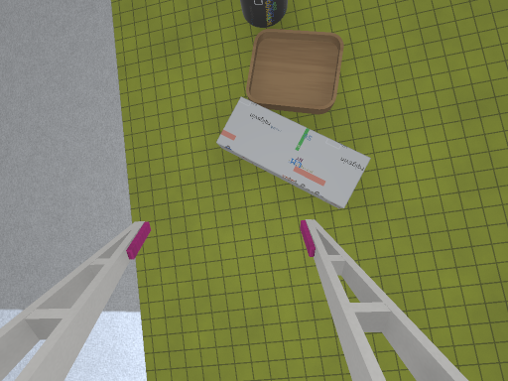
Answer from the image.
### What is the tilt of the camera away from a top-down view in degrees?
about 8 degrees

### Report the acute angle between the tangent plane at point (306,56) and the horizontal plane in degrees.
about 0 degrees

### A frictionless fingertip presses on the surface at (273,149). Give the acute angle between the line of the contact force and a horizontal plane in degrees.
about 90 degrees

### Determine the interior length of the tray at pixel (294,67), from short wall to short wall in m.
about 0.09m

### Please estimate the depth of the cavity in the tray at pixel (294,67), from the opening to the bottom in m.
about 0.01m

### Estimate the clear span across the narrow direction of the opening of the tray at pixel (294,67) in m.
about 0.08m

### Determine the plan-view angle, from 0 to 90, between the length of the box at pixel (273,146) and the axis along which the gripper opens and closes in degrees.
about 29 degrees

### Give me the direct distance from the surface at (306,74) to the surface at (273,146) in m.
about 0.10m

